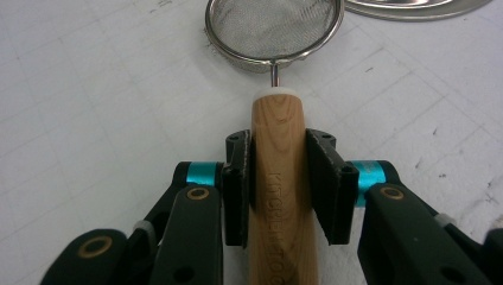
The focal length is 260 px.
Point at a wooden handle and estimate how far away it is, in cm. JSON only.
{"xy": [281, 240], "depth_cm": 7.5}
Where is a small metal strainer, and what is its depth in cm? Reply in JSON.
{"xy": [266, 32], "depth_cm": 13.8}
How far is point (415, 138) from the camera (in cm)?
11.4
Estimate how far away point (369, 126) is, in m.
0.117
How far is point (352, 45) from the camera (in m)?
0.138
